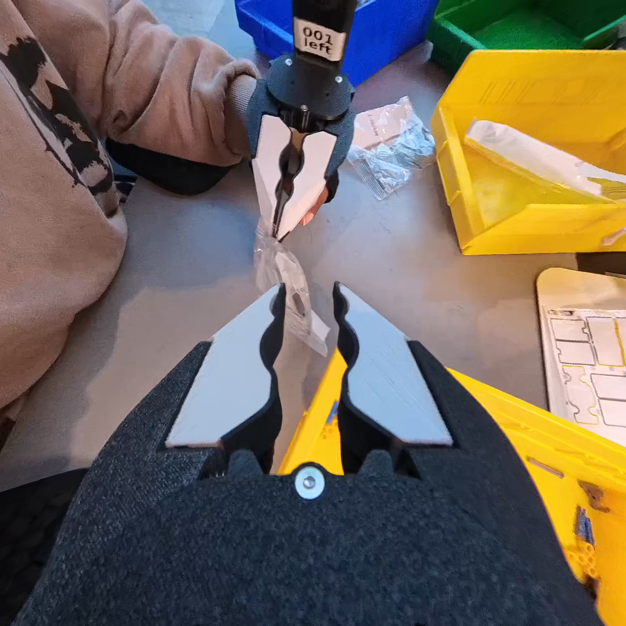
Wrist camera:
Between the spot at [456, 207] and the crumpled bag at pixel [389, 149], the lens is nearest to the spot at [456, 207].
Checking the blue bin at pixel [382, 34] against the green bin at pixel [508, 30], the one with less depth is the blue bin.
Of the spot at [315, 73] and the spot at [595, 278], the one sitting further away is the spot at [595, 278].
